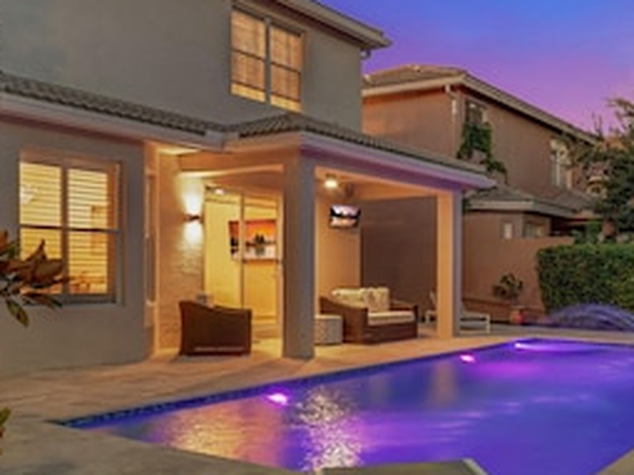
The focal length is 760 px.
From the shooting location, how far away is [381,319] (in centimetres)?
1704

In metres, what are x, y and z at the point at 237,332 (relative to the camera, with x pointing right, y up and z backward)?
(-1.36, -1.70, -14.57)

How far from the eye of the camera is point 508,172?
27.7 meters

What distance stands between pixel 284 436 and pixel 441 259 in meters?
9.36

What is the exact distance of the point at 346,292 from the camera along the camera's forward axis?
59.2ft

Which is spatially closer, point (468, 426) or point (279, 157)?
point (468, 426)

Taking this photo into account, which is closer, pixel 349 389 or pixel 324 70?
pixel 349 389

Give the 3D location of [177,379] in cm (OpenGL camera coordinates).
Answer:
(-200, -210, -1216)

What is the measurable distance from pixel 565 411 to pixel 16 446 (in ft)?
23.7

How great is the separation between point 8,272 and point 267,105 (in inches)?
610

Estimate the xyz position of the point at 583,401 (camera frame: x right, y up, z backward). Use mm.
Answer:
(4226, -2589, -11704)

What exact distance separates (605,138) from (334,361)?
15.5 metres

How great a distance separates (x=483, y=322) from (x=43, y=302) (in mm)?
17411

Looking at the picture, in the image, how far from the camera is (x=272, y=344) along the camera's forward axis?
1630cm

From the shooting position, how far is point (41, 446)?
26.1 feet

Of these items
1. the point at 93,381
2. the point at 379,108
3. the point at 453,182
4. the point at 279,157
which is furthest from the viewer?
the point at 379,108

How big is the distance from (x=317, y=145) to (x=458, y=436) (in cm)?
618

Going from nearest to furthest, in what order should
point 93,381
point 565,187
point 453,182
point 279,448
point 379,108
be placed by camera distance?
point 279,448
point 93,381
point 453,182
point 379,108
point 565,187

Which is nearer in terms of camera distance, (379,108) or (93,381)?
(93,381)

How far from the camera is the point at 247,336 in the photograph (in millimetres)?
14627

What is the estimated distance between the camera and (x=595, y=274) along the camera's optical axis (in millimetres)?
20050

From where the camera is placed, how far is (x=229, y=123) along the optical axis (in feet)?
55.4

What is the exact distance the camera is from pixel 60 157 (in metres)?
13.2
